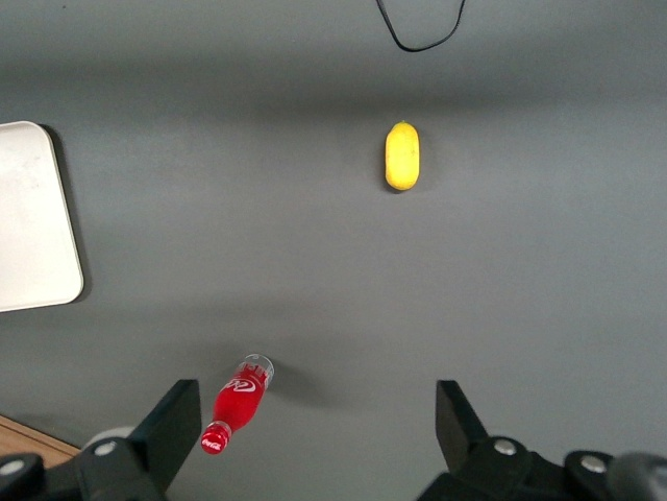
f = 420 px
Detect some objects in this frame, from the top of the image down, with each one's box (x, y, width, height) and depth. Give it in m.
1. yellow oblong object: [386, 122, 34, 69], 0.506 m
2. red coca-cola bottle: [201, 354, 73, 100], 0.485 m

